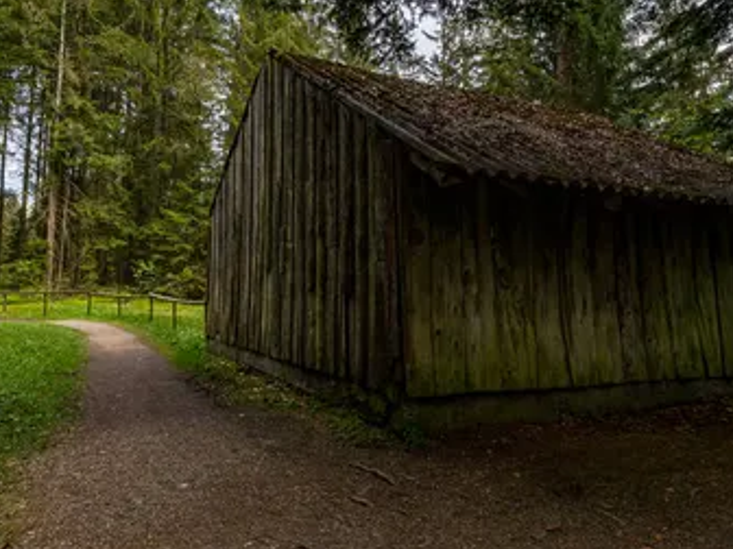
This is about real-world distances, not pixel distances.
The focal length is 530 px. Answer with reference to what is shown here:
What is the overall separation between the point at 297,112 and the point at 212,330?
5.68 m

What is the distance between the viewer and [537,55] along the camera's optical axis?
19283 millimetres

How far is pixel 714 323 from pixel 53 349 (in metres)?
12.0

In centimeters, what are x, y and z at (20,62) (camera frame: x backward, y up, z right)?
(-2235, 998, -1630)

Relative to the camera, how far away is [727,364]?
8941 millimetres

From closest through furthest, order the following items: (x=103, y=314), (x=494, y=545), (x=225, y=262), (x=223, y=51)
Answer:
(x=494, y=545) < (x=225, y=262) < (x=103, y=314) < (x=223, y=51)

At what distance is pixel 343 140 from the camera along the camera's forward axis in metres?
7.34

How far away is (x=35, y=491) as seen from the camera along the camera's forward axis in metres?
4.32

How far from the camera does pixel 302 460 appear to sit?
5437mm

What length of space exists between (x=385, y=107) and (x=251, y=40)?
61.8 feet

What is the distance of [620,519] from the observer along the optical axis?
4517mm

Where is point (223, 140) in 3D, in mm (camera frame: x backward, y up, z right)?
(-25123, 6697, -7199)

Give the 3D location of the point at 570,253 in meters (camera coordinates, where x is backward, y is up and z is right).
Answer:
(-7.57, 0.33, 2.70)

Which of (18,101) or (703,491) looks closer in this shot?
(703,491)

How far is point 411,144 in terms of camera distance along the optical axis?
5656mm

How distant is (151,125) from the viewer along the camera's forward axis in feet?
83.5

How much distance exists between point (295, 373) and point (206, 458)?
305 cm

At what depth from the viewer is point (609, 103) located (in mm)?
18780

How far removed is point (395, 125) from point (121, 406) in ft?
17.1

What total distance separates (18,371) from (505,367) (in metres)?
7.75

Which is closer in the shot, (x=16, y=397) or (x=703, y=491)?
(x=703, y=491)

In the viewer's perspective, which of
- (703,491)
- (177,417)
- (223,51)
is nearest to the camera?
(703,491)

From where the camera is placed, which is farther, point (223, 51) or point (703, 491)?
point (223, 51)
